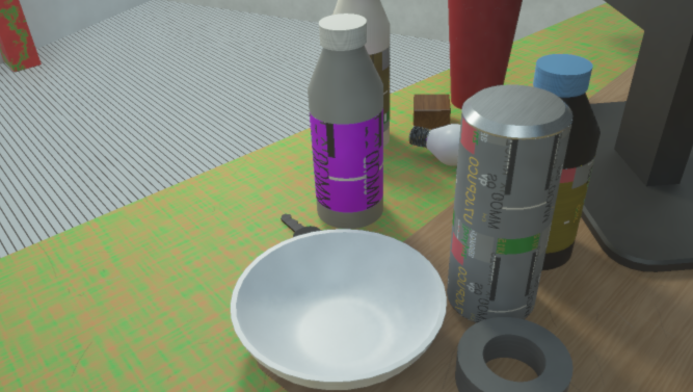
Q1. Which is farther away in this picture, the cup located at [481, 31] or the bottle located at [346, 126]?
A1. the cup

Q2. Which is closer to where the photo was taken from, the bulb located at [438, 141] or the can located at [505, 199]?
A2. the can

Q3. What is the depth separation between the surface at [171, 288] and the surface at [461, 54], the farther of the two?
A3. 0.160 m

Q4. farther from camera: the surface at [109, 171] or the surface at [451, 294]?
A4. the surface at [109, 171]

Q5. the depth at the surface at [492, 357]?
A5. 0.344 m

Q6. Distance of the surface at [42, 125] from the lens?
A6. 2.602 m

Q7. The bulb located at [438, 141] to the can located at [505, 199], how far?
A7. 0.195 m

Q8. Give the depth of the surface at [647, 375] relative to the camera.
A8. 0.334 m

